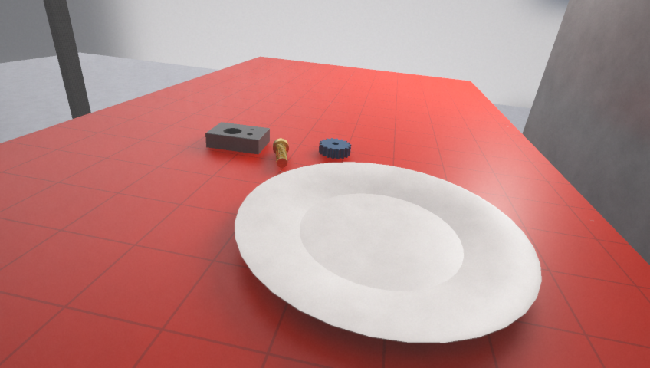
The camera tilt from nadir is 63°.
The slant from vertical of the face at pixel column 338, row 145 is 87°.
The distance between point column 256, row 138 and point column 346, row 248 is 19.9 cm.
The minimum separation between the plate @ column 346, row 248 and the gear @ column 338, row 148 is 4.3 cm.
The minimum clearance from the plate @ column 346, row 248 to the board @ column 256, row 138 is 7.9 cm.
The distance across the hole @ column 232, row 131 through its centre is 2.1 cm.
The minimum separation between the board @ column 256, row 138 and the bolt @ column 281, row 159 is 1.4 cm.
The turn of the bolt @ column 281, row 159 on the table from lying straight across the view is 82°.
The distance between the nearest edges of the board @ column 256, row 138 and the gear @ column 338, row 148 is 6.5 cm.
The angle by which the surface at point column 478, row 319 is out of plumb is 79°.
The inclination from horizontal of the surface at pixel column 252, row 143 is 89°.
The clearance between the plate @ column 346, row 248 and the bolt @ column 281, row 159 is 2.7 cm.
